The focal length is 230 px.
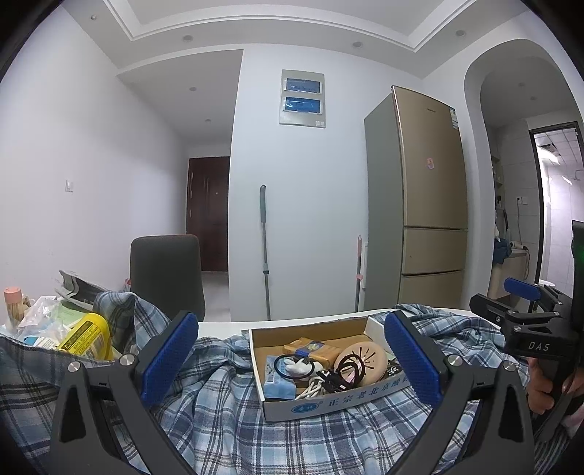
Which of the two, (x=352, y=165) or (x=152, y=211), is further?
(x=152, y=211)

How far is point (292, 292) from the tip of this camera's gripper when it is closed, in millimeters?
1404

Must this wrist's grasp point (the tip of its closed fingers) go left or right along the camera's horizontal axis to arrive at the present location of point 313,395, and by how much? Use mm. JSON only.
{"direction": "right", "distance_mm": 28}

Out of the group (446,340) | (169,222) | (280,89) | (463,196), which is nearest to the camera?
(446,340)

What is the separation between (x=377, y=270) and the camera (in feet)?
4.52

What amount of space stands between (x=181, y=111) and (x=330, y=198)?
8.118 ft

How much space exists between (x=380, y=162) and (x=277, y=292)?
1.09 m

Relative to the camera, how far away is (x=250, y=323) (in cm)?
49.2

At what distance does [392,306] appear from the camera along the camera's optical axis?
1162 mm

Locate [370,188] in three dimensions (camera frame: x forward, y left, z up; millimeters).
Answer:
(1445, -544, 403)

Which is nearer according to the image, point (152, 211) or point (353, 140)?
point (353, 140)

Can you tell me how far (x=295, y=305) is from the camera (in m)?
1.52

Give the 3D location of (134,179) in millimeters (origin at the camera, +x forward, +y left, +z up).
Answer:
(2018, 1794, 767)

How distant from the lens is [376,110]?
3.944ft

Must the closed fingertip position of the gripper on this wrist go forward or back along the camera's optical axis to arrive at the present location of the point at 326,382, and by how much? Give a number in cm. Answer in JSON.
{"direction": "forward", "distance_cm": 11.7}

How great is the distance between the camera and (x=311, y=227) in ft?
4.87

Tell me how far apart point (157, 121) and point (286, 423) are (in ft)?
10.95

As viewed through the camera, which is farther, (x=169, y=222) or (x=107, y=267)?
(x=169, y=222)

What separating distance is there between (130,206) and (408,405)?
272.7 centimetres

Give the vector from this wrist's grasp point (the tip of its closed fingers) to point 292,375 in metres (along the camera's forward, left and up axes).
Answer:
(0.132, -0.001, -0.134)

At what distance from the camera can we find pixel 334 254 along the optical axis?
152.0 centimetres

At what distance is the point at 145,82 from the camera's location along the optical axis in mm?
1467

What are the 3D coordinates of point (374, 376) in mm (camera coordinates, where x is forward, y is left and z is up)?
(247, -109, -171)

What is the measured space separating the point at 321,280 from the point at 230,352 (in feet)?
4.12

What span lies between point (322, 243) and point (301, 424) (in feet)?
4.38

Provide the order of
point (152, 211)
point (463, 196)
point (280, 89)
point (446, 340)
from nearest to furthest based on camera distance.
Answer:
point (446, 340), point (463, 196), point (280, 89), point (152, 211)

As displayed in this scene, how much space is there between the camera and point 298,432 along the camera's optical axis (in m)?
0.19
